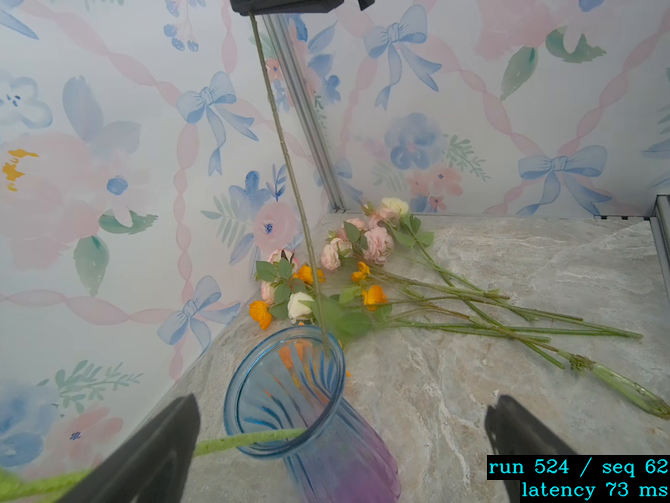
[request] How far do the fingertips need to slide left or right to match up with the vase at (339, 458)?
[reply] Left by 0.1 cm
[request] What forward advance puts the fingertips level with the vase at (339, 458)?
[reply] ~9.3 cm
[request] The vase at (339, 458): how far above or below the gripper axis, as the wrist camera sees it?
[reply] Down by 18.6 cm
